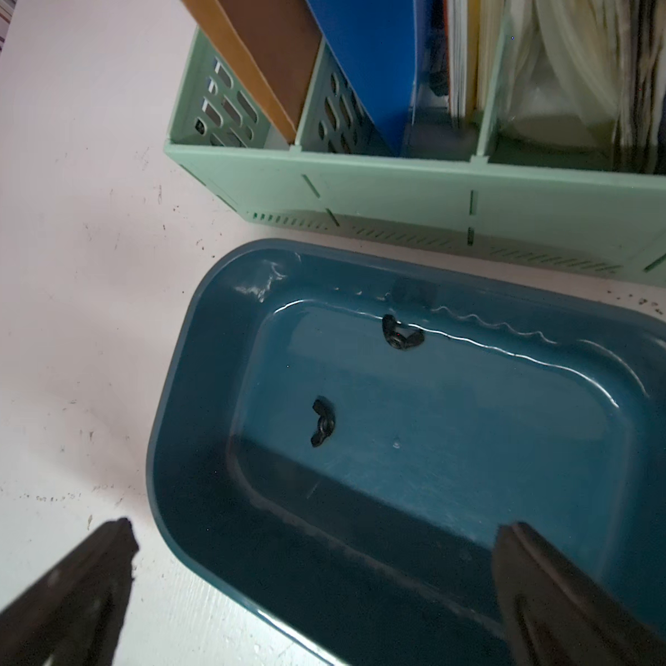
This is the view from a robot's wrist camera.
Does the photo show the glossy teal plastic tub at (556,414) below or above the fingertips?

above

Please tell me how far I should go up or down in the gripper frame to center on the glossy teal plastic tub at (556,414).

0.036m down

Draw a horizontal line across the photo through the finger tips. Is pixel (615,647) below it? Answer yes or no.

yes

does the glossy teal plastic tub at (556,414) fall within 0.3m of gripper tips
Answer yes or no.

yes

